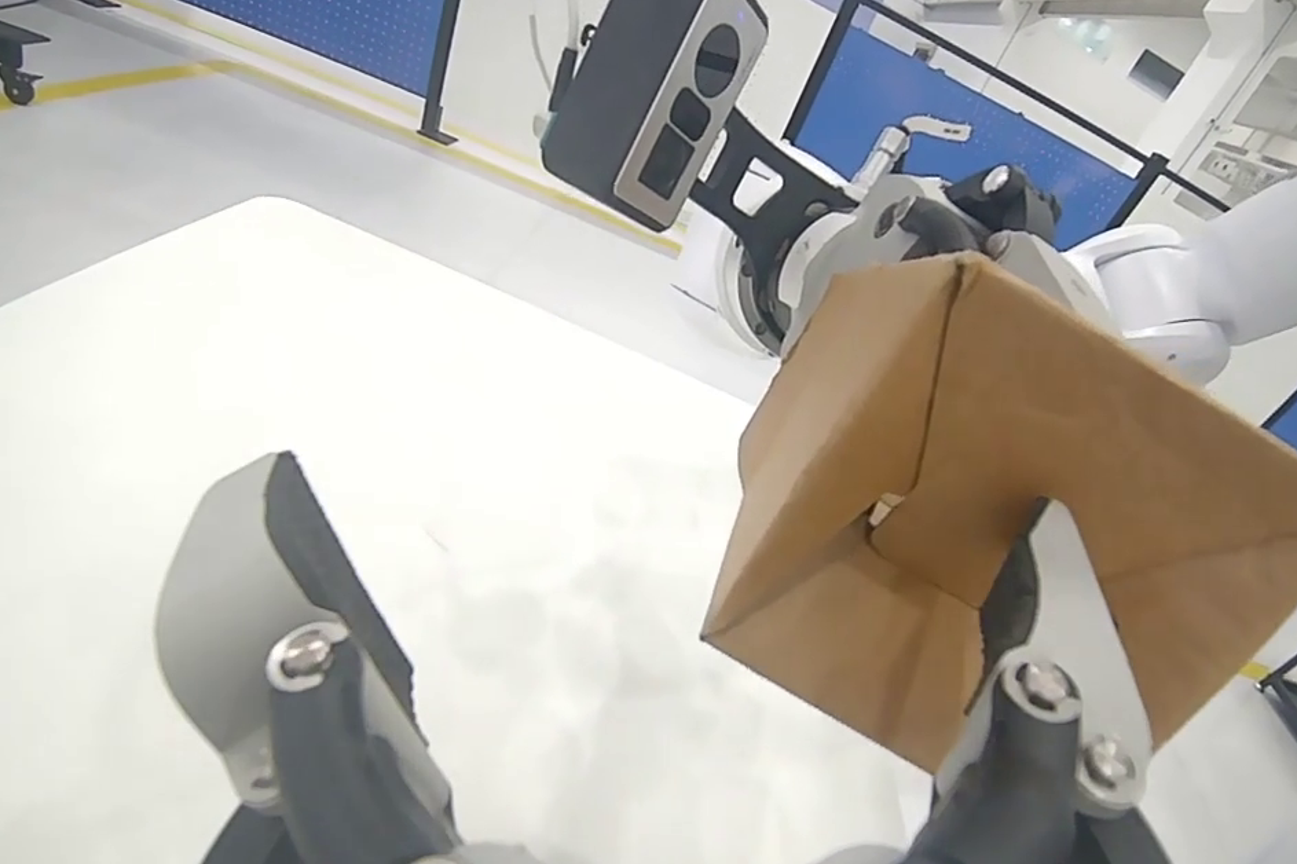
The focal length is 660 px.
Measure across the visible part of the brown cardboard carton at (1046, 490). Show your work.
Real size ≈ 8.4 cm
Opposite edges: (888, 748), (1132, 350)
Apparent size = sqrt((1132 - 888)^2 + (748 - 350)^2) = 467 px
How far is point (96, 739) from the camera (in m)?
0.24
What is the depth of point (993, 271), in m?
0.10
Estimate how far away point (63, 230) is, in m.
1.38
